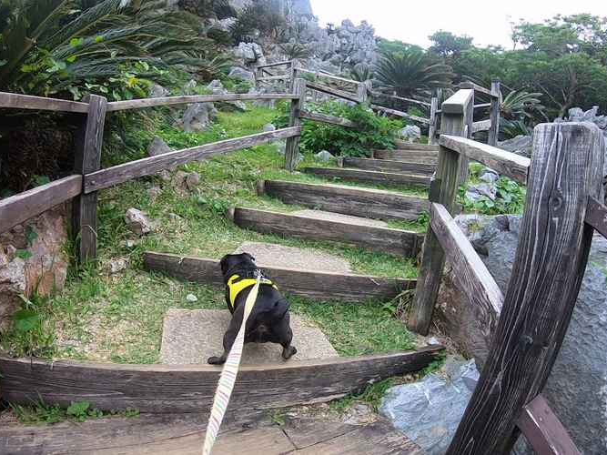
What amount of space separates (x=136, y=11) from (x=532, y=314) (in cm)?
271

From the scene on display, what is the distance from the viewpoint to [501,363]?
1.35 metres

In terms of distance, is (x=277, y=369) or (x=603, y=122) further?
(x=603, y=122)

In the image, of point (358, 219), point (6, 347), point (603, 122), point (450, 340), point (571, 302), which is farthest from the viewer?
point (603, 122)

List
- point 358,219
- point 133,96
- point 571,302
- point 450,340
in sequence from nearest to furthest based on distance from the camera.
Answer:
point 571,302 < point 450,340 < point 133,96 < point 358,219

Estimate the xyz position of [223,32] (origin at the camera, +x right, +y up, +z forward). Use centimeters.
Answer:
(-253, 618, 1477)

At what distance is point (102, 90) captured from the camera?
254 cm

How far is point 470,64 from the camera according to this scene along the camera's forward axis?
2461cm

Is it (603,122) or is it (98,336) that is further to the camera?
(603,122)

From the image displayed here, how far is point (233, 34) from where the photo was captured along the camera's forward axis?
71.4 ft

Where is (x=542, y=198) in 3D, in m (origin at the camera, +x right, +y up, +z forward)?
(0.64, 0.08, 1.24)

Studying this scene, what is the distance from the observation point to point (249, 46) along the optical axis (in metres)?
20.1

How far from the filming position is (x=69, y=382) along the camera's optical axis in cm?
186

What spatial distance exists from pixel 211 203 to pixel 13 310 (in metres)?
1.74

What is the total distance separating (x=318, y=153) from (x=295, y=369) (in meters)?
4.20

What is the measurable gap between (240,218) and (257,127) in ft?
12.7

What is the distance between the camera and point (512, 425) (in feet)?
4.47

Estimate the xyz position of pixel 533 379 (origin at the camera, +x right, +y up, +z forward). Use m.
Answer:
(0.64, -0.42, 1.30)

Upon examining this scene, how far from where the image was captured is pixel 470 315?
90.8 inches

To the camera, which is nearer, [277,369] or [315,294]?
[277,369]

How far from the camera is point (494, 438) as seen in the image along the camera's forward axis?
1398 millimetres

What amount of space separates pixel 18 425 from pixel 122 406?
0.37 metres

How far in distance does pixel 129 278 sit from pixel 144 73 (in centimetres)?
127
